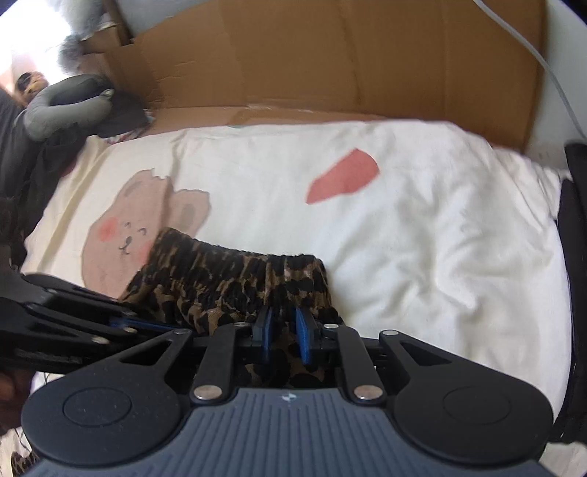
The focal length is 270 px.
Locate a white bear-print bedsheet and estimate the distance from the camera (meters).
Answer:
[422,235], 0.194 meters

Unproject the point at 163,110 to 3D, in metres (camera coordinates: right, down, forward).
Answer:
(-0.324, -0.356, 0.570)

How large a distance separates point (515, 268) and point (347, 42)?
302 millimetres

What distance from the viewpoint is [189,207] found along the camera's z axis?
0.278m

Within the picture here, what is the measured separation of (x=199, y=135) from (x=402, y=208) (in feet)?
1.024

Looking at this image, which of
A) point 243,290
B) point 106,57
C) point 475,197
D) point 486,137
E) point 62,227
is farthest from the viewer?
point 106,57

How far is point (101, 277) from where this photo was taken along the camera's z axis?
258mm

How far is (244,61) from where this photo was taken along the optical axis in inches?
14.17

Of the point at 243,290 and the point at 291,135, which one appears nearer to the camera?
the point at 243,290

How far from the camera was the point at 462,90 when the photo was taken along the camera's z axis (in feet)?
0.726

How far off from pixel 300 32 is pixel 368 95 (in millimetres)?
126

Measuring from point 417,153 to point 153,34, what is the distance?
1.874 ft

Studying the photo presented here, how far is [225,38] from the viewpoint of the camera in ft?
1.095

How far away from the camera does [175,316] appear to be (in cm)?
16.2

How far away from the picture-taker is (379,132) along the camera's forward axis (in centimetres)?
26.7

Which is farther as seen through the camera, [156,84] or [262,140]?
[156,84]

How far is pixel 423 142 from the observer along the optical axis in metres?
0.232

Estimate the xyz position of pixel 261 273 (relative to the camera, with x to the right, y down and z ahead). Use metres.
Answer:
(-0.017, 0.012, 0.153)
